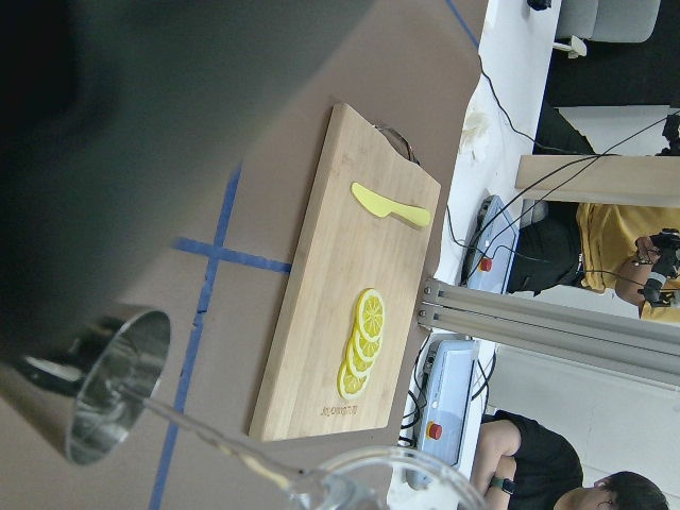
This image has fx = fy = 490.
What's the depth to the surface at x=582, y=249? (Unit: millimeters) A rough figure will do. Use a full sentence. The estimated depth of the surface at x=582, y=249 from the camera is 1546 millimetres.
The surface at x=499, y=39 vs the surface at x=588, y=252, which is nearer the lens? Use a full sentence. Between the surface at x=499, y=39 and the surface at x=588, y=252, the one that comes first in depth is the surface at x=499, y=39.
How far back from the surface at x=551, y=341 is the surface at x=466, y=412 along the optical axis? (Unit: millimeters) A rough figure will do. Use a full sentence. The extra depth of the surface at x=466, y=412 over the surface at x=551, y=341 is 522 millimetres.
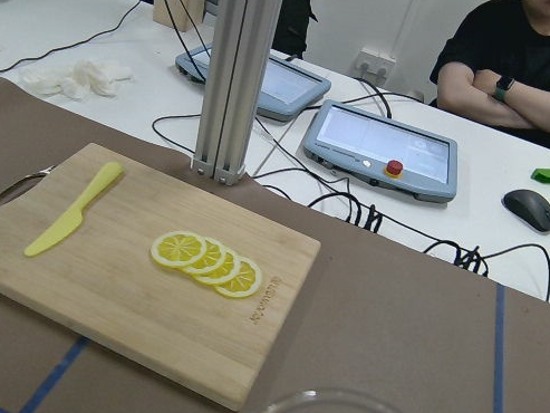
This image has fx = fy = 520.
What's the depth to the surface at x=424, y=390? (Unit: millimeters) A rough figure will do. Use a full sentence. The estimated depth of the surface at x=424, y=390 from the camera is 519 millimetres.
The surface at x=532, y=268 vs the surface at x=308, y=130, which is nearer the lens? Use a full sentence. Between the surface at x=532, y=268 and the surface at x=308, y=130, the one that comes first in depth is the surface at x=532, y=268.
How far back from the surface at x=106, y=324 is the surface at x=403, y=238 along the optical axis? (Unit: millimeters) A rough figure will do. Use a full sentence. The extra depth of the surface at x=403, y=238 over the surface at x=106, y=324 is 378 millimetres.
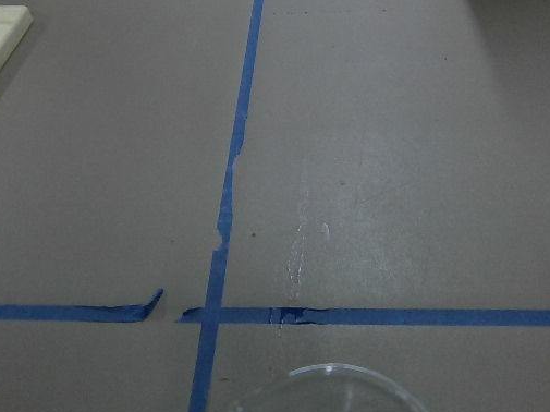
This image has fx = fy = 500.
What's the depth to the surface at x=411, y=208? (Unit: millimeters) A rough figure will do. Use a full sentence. The estimated depth of the surface at x=411, y=208 from the camera is 341 millimetres.
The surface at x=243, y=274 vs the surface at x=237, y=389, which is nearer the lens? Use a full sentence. Between the surface at x=243, y=274 and the surface at x=237, y=389, the one that comes first in depth is the surface at x=237, y=389.
